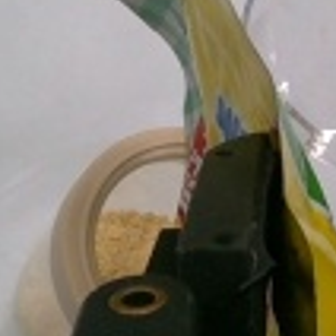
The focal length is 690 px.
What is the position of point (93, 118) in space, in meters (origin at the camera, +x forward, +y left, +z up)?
(0.321, 0.032, 0.022)

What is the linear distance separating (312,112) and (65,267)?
8.9cm

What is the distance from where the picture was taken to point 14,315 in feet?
0.918

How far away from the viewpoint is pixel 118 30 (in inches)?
13.45

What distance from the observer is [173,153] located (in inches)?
8.81

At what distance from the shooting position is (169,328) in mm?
69

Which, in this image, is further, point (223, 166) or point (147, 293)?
point (223, 166)

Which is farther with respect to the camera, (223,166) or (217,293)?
(223,166)

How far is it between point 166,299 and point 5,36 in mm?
267

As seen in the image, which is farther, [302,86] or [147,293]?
[302,86]

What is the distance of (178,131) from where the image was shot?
22.6 cm

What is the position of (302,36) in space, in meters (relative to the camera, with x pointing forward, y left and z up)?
(0.207, -0.041, 0.040)

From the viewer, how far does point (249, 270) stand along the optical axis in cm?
7.6

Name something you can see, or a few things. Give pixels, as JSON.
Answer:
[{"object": "tan bowl", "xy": [102, 220]}]

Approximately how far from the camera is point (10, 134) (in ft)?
1.002

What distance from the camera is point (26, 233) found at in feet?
0.960
